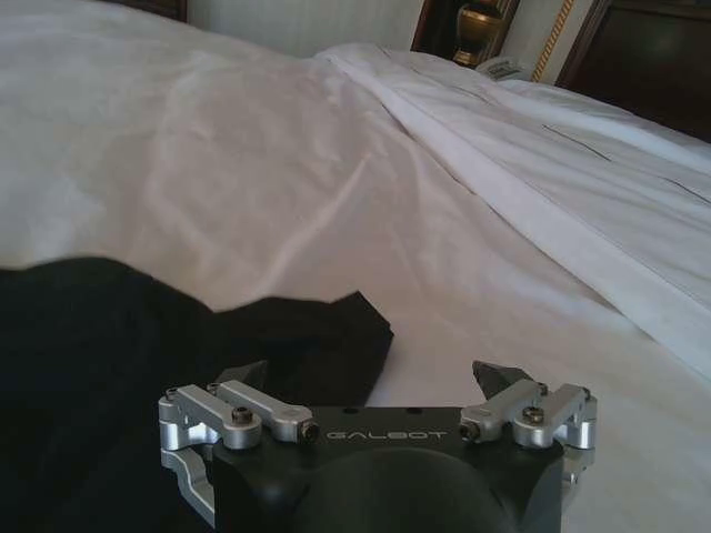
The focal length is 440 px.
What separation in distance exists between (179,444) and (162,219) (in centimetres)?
25.7

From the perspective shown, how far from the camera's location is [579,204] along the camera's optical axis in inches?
18.70

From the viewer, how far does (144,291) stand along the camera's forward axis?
0.25 meters

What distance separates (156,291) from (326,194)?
24.6 centimetres

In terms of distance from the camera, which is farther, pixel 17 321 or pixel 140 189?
pixel 140 189

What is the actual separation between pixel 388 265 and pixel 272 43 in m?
2.97

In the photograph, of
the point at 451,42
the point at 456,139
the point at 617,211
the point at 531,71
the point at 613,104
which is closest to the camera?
the point at 617,211

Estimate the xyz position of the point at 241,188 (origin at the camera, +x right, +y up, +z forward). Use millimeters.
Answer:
(-108, 81, 433)

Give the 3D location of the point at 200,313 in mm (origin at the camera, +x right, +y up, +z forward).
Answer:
(-88, -26, 254)

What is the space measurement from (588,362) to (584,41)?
5.592 feet

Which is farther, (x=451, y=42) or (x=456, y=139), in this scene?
(x=451, y=42)

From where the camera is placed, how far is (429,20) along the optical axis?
115.56 inches

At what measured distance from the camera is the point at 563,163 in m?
0.56

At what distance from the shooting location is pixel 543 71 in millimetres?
1835

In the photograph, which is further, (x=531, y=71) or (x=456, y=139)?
(x=531, y=71)

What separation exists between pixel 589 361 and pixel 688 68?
1.41 m

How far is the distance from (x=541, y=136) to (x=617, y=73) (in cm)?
117.6

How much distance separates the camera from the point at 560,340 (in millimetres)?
350

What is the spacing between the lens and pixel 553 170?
54.3 cm

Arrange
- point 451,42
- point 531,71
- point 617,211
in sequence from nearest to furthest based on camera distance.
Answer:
point 617,211 → point 531,71 → point 451,42

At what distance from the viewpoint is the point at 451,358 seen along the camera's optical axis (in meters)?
0.30

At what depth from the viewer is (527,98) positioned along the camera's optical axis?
85.0cm

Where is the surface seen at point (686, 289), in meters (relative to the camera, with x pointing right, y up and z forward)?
(0.281, -0.017, 0.362)
